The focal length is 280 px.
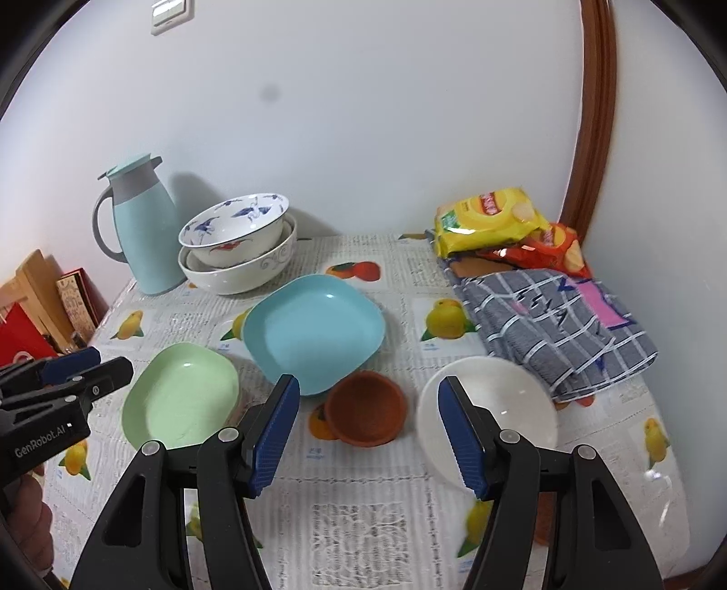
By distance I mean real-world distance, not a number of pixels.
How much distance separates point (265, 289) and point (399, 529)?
0.350m

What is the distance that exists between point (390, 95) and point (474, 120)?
0.153 metres

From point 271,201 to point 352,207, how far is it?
0.147m

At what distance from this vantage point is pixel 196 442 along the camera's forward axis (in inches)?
8.47

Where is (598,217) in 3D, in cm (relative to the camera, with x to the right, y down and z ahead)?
(49.7, -20.0, 43.2)

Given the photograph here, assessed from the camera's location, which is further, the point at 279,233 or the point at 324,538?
the point at 279,233

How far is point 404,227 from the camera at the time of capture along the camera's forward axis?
518 mm

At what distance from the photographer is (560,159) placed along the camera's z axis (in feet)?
1.396

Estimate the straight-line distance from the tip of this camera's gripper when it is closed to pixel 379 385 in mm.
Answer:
125

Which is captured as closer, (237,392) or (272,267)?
(237,392)

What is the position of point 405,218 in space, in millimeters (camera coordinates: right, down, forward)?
(68, -171, 507)

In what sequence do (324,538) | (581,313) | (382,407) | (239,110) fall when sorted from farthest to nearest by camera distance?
(239,110), (581,313), (382,407), (324,538)

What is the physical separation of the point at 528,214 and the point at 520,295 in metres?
0.135

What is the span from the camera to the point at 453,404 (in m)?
0.095

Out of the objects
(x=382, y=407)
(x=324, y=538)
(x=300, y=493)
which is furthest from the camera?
(x=382, y=407)

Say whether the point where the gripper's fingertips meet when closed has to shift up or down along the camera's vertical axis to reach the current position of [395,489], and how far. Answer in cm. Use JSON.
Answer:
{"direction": "down", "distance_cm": 11.5}

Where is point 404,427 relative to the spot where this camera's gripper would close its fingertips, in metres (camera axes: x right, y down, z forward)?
(0.032, 0.074, 0.115)

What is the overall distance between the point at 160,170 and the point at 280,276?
0.341 meters

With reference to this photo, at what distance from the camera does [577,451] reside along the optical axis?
0.198 feet

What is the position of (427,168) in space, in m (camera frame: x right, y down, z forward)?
(0.103, -0.251, 0.447)

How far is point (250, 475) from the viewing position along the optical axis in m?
0.061

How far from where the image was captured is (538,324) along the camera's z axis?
0.953 ft

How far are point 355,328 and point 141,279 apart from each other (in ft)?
1.295

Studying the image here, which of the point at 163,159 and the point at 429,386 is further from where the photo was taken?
the point at 163,159

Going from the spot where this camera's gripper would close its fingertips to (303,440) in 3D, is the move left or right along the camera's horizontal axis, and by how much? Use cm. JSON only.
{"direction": "left", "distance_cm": 6.2}

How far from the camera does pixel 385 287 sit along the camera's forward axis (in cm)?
39.4

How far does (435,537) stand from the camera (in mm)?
166
